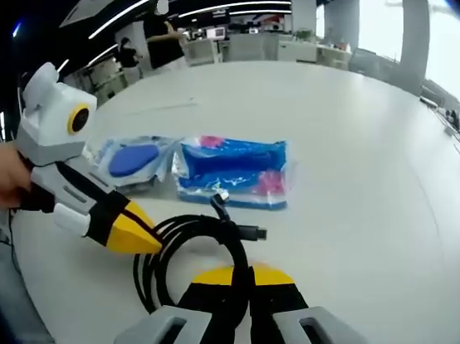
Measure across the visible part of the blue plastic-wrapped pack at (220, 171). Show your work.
Real size ≈ 13.3 cm
Endpoints: (172, 168), (286, 176)
Size in pixels = √((286 - 172)² + (176 - 168)²) = 114 px
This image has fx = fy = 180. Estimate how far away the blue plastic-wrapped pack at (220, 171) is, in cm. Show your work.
Depth = focal length × real size / size in pixels = 180 × 13.3 / 114 = 21.0 cm
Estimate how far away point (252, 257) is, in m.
0.150
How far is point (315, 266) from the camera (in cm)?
13.6
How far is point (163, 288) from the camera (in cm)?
12.6
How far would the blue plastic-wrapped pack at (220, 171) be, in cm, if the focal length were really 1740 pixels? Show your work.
Depth = focal length × real size / size in pixels = 1740 × 13.3 / 114 = 203.0 cm
